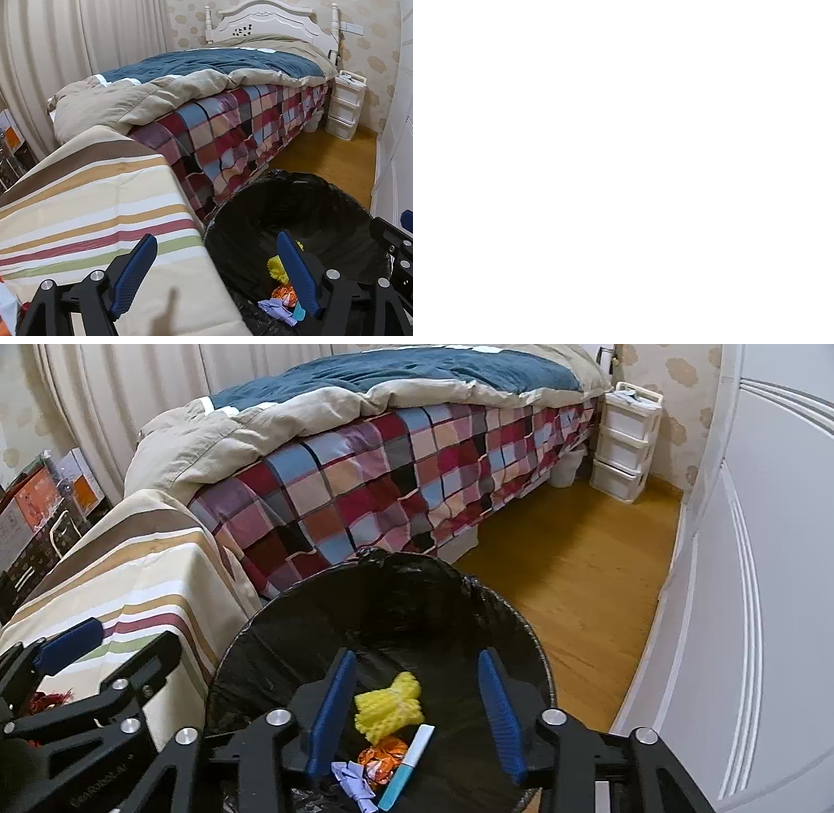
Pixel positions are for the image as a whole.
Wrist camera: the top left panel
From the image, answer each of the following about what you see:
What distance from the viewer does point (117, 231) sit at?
0.168 metres

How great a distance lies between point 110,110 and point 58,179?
0.555ft

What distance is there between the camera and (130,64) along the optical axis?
180.4 cm

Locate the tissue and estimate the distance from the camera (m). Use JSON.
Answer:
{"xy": [277, 310], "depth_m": 0.220}

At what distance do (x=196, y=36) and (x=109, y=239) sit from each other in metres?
2.685

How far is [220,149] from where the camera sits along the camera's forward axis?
0.554 meters

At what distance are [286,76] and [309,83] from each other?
32.6 cm

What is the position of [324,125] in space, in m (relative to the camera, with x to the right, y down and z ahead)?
(1.070, -0.409, 1.525)

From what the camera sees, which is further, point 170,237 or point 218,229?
point 218,229

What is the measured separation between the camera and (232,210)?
284 mm

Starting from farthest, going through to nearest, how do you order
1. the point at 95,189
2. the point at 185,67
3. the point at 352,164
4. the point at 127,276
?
the point at 352,164
the point at 185,67
the point at 95,189
the point at 127,276

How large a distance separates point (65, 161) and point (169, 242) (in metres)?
0.220

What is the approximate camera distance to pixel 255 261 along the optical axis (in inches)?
11.04

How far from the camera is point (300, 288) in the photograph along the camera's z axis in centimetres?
6.9

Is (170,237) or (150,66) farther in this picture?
(150,66)

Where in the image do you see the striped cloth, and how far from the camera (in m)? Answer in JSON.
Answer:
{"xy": [86, 200], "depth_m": 0.206}

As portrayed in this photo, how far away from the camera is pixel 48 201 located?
8.38 inches

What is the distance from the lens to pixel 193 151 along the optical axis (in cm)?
48.2

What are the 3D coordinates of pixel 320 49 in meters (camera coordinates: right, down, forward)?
(1.035, -1.145, 1.351)
